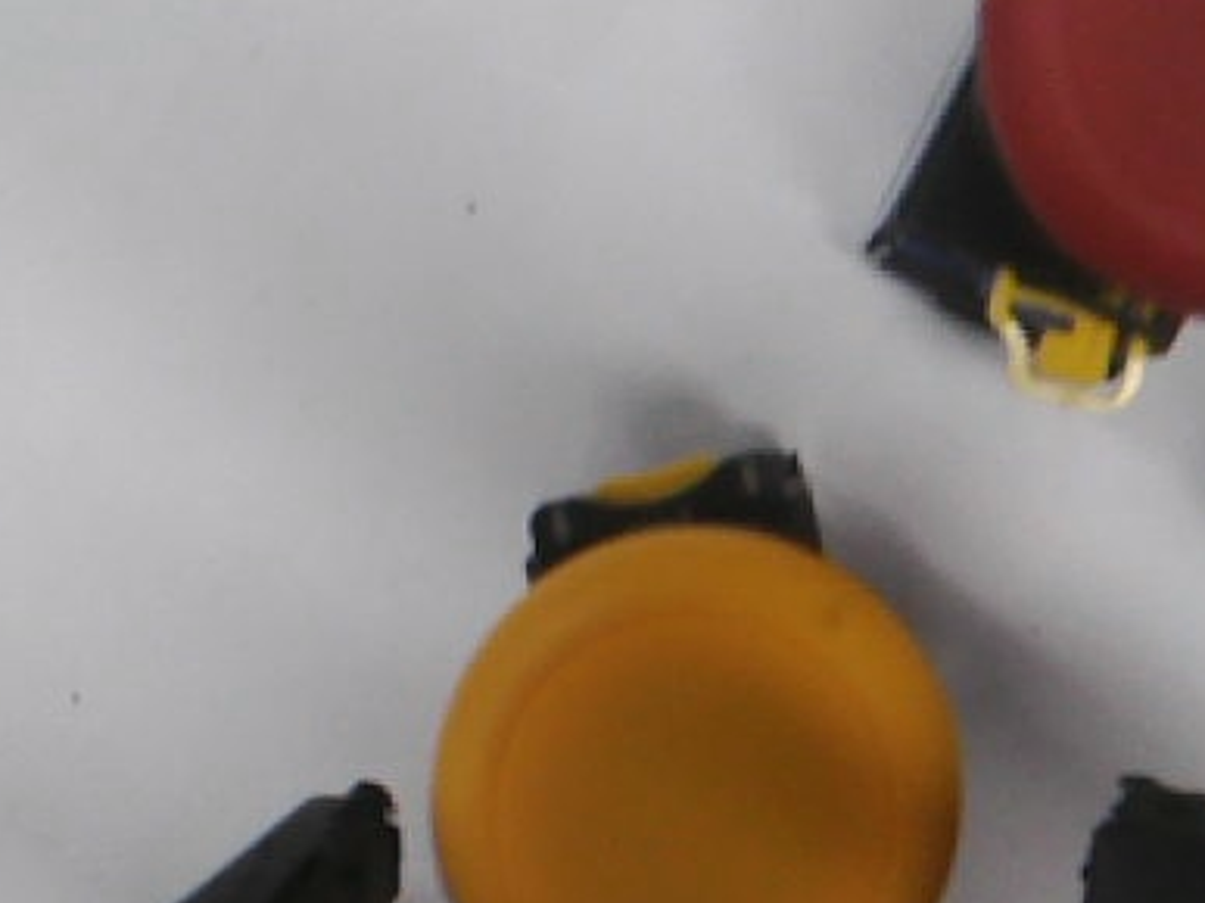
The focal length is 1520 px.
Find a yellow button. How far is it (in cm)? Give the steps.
Pixel: (695, 801)
Endpoints: (434, 794), (957, 794)
Size in pixels = 957 - 434 = 523 px
Real size ≈ 3.7 cm
Depth = focal length · real size / size in pixels = 1520 · 3.7 / 523 = 10.8 cm
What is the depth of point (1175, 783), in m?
0.19
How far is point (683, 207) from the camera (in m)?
0.18
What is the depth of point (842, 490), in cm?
18.2
